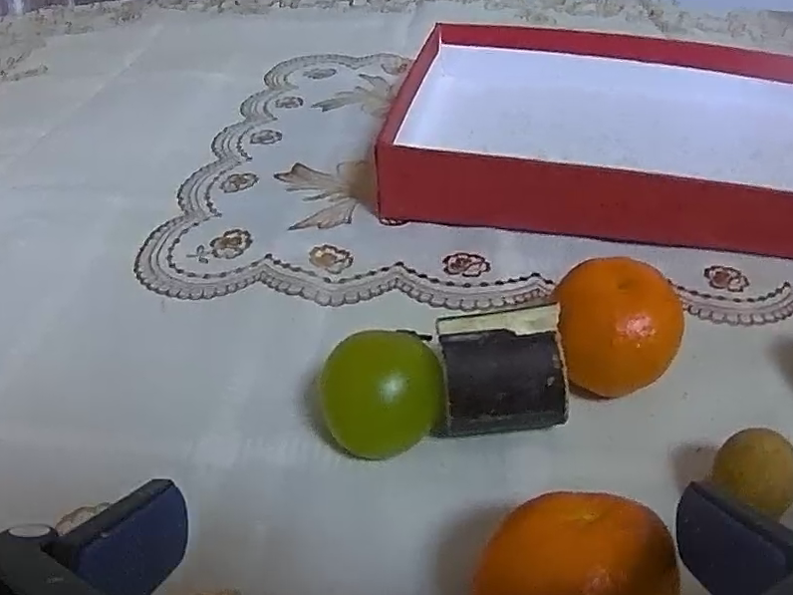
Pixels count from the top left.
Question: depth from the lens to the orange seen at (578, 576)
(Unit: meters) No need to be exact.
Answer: About 0.13 m.

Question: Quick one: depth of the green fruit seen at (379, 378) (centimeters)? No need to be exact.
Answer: 19 cm.

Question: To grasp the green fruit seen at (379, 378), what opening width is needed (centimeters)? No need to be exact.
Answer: I'd estimate 3 cm.

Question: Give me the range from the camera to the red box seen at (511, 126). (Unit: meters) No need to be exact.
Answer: Depth: 0.38 m.

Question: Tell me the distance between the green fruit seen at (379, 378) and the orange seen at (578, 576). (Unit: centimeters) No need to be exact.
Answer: Just about 8 cm.

